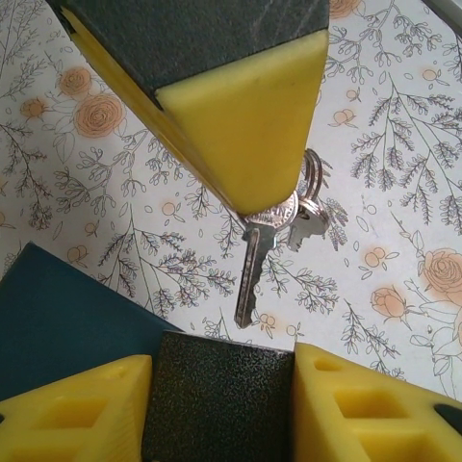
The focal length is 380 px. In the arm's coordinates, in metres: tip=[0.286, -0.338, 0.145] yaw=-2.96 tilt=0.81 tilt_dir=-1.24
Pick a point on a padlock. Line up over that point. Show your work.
Padlock: pixel (218, 390)
Going straight down, the gripper lands at: (216, 368)
Offset right in the picture ≈ 0.002 m
Offset up in the picture ≈ -0.004 m
Picture right, in the arm's axes = (cos(yaw), sin(yaw)) = (cos(-2.96), sin(-2.96)) = (-0.984, -0.181)
Picture up, in the arm's axes = (-sin(yaw), cos(yaw)) = (0.181, -0.984)
Move = offset right × picture right + offset up × picture up = 0.002 × (-0.984, -0.181) + (-0.004) × (0.181, -0.984) = (-0.003, 0.004) m
Target = tip + move = (0.286, -0.338) + (-0.003, 0.004) = (0.283, -0.334) m
Length of the move = √((-0.003)² + 0.004²) = 0.005 m
Lined up to begin with (within 0.02 m)? 0.005 < 0.02, so yes
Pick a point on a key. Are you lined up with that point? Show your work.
Key: pixel (248, 279)
Going straight down, the gripper lands at: (216, 368)
Offset right in the picture ≈ 0.009 m
Offset up in the picture ≈ 0.022 m
Picture right, in the arm's axes = (cos(yaw), sin(yaw)) = (cos(-2.96), sin(-2.96)) = (-0.984, -0.181)
Picture up, in the arm's axes = (-sin(yaw), cos(yaw)) = (0.181, -0.984)
Move = offset right × picture right + offset up × picture up = 0.009 × (-0.984, -0.181) + 0.022 × (0.181, -0.984) = (-0.005, -0.023) m
Target = tip + move = (0.286, -0.338) + (-0.005, -0.023) = (0.281, -0.361) m
Length of the move = √((-0.005)² + (-0.023)²) = 0.024 m
Lined up (within 0.02 m)? 0.024 ≥ 0.02, so no
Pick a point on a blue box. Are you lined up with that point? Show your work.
Blue box: pixel (33, 332)
Going straight down, the gripper lands at: (216, 368)
Offset right in the picture ≈ -0.052 m
Offset up in the picture ≈ 0.010 m
Picture right, in the arm's axes = (cos(yaw), sin(yaw)) = (cos(-2.96), sin(-2.96)) = (-0.984, -0.181)
Picture up, in the arm's axes = (-sin(yaw), cos(yaw)) = (0.181, -0.984)
Move = offset right × picture right + offset up × picture up = -0.052 × (-0.984, -0.181) + 0.010 × (0.181, -0.984) = (0.053, 0.000) m
Target = tip + move = (0.286, -0.338) + (0.053, 0.000) = (0.339, -0.338) m
Length of the move = √(0.053² + 0.000²) = 0.053 m
Lined up (within 0.02 m)? 0.053 ≥ 0.02, so no
